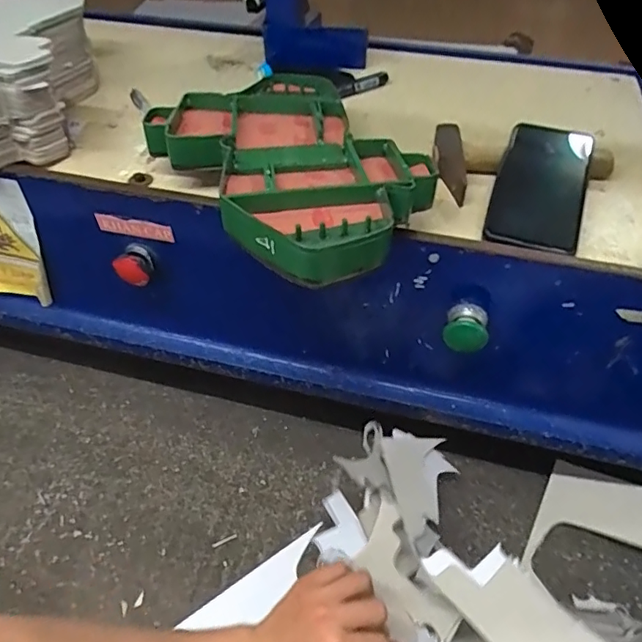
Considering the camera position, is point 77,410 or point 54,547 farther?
point 77,410

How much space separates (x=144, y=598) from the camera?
55.1cm

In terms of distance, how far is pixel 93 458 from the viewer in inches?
25.84

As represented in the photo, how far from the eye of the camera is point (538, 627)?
0.42 metres

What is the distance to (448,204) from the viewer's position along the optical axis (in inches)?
19.04

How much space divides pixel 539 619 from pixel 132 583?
15.75 inches

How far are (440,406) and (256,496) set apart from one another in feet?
0.80

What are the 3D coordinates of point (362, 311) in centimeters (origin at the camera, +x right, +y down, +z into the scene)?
(4.0, -0.9, 51.8)

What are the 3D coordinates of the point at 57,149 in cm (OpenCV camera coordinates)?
(-26.4, -17.1, 53.2)

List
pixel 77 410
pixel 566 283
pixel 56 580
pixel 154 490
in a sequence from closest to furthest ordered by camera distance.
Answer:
1. pixel 566 283
2. pixel 56 580
3. pixel 154 490
4. pixel 77 410

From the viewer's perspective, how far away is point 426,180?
0.41 meters

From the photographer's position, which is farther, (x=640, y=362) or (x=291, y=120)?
(x=291, y=120)

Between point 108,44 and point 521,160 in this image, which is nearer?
point 521,160

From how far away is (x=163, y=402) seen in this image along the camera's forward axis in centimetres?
71.4

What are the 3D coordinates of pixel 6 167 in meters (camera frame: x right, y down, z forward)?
(-0.302, -0.147, 0.510)

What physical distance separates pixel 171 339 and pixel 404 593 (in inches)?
14.34

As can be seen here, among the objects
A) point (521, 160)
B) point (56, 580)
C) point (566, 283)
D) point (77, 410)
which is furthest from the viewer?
point (77, 410)

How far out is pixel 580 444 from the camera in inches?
21.24

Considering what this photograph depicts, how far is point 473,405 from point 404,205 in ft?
0.83

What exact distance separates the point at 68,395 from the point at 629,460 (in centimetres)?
68.3

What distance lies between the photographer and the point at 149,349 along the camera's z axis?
62.6 centimetres

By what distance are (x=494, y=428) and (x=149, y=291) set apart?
39.7 centimetres

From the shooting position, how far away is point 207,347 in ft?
2.01
